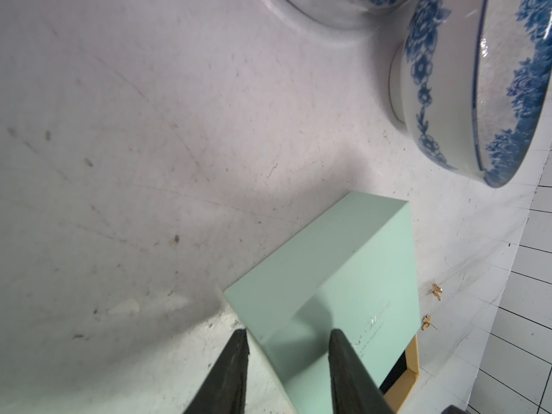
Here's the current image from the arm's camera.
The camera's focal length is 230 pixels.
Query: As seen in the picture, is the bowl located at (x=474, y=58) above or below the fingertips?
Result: Above.
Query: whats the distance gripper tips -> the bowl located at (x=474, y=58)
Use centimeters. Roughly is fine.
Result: About 12 cm.
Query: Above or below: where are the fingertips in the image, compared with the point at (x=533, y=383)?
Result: Above.
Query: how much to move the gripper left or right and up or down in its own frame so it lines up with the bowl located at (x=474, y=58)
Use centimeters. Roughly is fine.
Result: Right: 7 cm, up: 10 cm.
